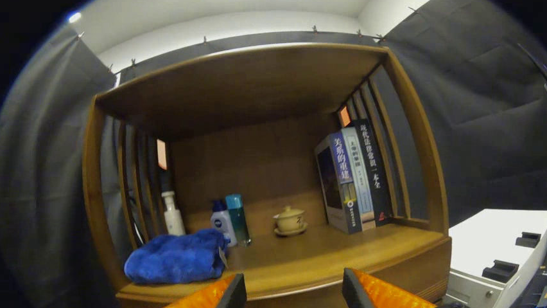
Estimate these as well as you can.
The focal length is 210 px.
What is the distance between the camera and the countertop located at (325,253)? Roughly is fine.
33 cm
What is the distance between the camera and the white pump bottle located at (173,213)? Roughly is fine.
50 cm
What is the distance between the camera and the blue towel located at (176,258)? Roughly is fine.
27 cm
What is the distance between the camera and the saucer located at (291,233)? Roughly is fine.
51 cm
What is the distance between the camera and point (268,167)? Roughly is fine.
64 cm
